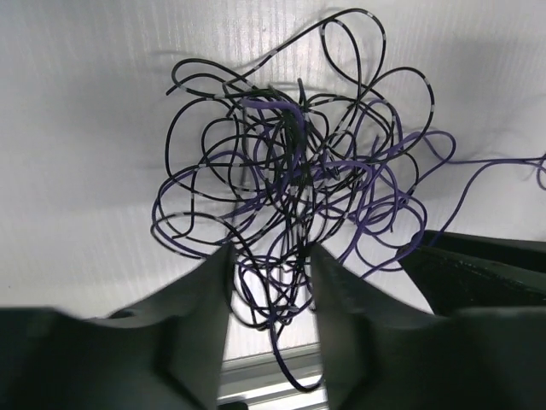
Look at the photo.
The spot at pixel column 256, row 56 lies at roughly 14.8 centimeters from the camera.
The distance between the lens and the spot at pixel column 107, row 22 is 13.1 centimeters.
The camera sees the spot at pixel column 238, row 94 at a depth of 15.4 centimeters.
